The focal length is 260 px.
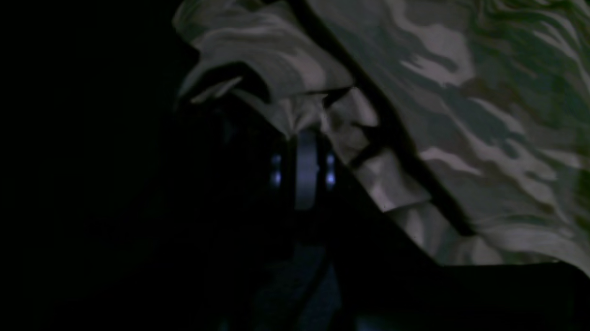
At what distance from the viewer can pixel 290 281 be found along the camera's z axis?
0.16 meters

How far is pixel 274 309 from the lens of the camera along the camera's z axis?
153 millimetres

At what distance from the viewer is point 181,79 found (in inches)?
7.31

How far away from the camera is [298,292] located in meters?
0.15

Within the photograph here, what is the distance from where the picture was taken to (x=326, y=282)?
0.513ft

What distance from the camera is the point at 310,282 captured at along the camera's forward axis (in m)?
0.16

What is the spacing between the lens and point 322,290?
0.15 metres
